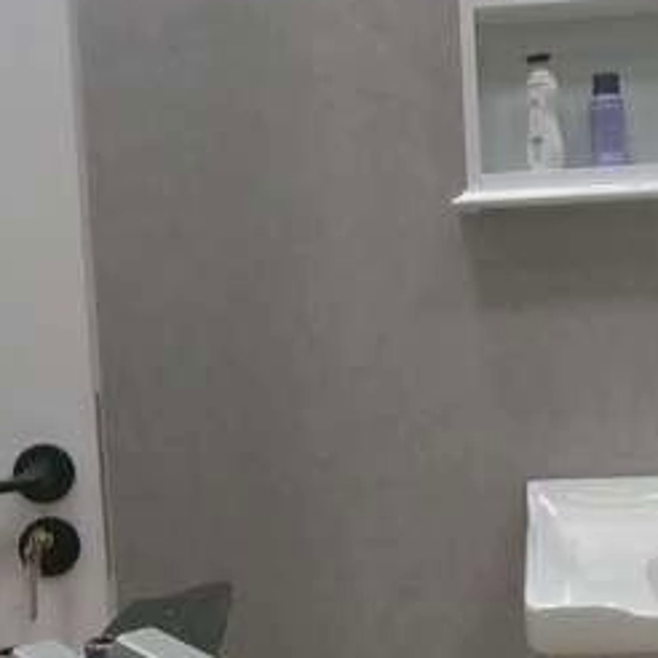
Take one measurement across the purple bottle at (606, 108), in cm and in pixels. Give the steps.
Real size ≈ 5.8 cm
Edges: (603, 72), (611, 163)
Size in the image = √((611 - 603)² + (163 - 72)²) = 91 px
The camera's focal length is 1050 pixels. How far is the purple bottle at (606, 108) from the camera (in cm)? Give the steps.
Distance from the camera = focal length · real size / size in the image = 1050 · 5.8 / 91 = 66.9 cm
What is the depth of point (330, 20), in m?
0.726
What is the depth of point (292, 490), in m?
0.759
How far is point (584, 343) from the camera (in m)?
0.735
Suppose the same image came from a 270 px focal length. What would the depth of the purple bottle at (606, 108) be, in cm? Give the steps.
Distance from the camera = focal length · real size / size in the image = 270 · 5.8 / 91 = 17.2 cm
